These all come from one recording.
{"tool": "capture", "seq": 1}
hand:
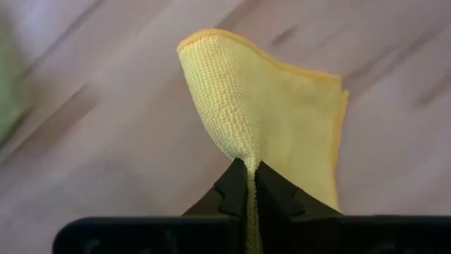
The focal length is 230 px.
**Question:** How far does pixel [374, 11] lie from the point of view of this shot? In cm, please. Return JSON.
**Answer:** {"result_cm": 19.6}

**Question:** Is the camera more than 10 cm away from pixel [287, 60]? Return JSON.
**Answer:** {"result": true}

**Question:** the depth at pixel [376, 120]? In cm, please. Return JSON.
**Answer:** {"result_cm": 19.8}

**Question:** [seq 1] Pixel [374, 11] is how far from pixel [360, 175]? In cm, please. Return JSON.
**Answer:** {"result_cm": 14.4}

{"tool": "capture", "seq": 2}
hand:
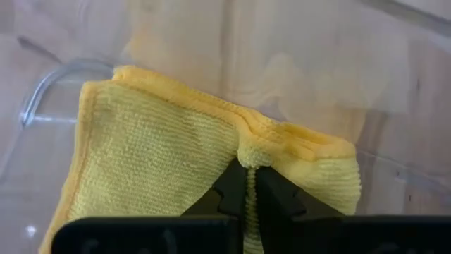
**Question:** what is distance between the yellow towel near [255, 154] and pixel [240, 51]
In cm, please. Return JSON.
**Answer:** {"result_cm": 4.8}

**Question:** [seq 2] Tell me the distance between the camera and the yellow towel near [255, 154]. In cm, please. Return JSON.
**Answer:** {"result_cm": 9.2}

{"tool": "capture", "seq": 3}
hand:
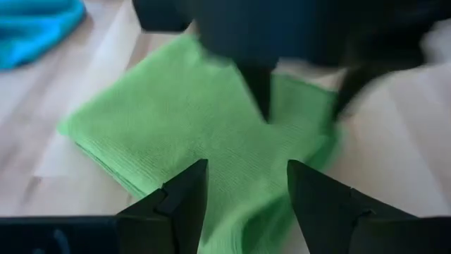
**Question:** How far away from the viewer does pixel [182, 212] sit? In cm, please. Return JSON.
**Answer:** {"result_cm": 6.6}

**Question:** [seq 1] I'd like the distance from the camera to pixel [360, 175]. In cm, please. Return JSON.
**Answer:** {"result_cm": 20.0}

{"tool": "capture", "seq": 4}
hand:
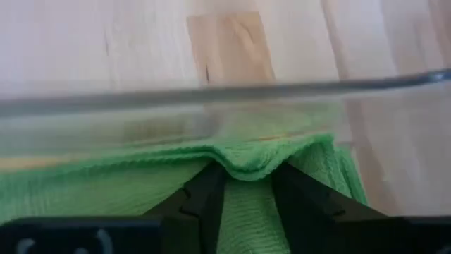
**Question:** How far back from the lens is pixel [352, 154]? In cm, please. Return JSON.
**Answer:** {"result_cm": 13.7}

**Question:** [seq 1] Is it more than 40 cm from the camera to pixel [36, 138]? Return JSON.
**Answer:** {"result": false}

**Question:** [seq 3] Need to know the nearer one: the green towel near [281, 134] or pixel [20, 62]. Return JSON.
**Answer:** {"result": "green towel near [281, 134]"}

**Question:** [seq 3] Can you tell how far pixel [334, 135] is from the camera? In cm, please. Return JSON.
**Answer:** {"result_cm": 18.2}

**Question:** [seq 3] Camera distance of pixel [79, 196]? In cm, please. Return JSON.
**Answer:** {"result_cm": 17.0}

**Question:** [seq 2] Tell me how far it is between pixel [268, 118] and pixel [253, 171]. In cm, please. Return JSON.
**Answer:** {"result_cm": 2.3}

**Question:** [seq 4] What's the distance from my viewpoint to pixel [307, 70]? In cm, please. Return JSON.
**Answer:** {"result_cm": 13.4}

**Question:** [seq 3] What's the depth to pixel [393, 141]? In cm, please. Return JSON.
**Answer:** {"result_cm": 18.1}

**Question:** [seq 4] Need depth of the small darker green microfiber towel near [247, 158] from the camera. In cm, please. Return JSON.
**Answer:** {"result_cm": 10.3}

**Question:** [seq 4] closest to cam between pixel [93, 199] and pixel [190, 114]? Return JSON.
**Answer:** {"result": "pixel [93, 199]"}

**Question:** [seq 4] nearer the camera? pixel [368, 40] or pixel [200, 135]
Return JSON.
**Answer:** {"result": "pixel [200, 135]"}

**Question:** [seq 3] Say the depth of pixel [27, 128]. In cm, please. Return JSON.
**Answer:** {"result_cm": 21.0}

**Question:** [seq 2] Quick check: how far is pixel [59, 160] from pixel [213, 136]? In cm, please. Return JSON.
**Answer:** {"result_cm": 7.0}

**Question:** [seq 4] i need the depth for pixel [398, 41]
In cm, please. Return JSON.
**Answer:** {"result_cm": 15.4}

